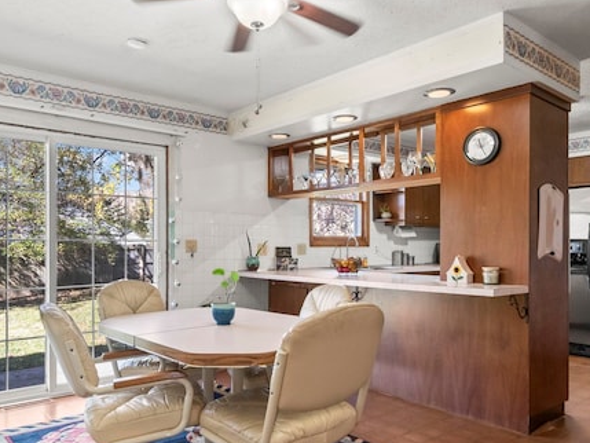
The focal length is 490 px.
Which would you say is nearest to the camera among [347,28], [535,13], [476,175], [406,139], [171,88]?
[347,28]

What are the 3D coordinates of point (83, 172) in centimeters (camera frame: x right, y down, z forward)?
(-175, -40, 398)

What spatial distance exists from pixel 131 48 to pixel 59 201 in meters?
1.41

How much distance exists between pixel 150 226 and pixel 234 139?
119cm

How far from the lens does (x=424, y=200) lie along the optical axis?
6.48m

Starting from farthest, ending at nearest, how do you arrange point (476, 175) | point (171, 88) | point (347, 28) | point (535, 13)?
point (171, 88) → point (476, 175) → point (535, 13) → point (347, 28)

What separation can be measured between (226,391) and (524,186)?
8.53 ft

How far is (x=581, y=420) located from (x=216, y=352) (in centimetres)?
272

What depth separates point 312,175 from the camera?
4583 millimetres

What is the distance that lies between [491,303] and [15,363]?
11.5 ft

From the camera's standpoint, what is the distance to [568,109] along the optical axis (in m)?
3.50

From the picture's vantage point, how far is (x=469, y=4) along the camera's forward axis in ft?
8.78

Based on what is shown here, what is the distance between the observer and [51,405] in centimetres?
353

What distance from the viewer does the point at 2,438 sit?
9.42 ft

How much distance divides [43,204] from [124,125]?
36.3 inches

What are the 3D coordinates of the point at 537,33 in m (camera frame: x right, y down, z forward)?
(1.47, -1.14, 3.04)

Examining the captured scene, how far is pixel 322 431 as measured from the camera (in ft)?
6.06

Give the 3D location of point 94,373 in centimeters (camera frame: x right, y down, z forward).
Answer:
(-85, 64, 200)

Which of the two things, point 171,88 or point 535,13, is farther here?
point 171,88

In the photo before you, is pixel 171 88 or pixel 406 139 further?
pixel 406 139

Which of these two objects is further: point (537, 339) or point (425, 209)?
point (425, 209)

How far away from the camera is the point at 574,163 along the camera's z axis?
5521mm

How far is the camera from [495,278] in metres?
3.16
